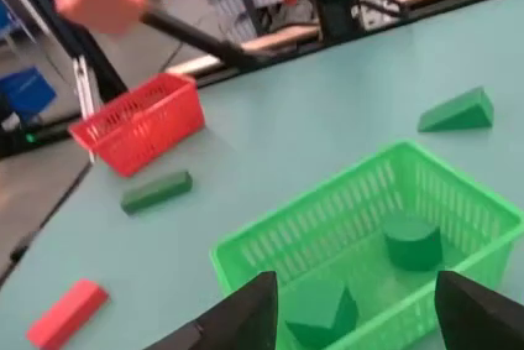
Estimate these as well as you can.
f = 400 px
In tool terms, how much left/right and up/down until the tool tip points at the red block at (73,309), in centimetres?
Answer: Left: 20.8 cm, then down: 12.5 cm.
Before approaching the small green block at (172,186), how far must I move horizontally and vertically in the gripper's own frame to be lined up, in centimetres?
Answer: Left: 16.0 cm, then down: 5.6 cm.
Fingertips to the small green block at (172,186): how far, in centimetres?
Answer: 34.1 cm.
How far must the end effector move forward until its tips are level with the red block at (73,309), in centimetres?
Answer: 17.6 cm.
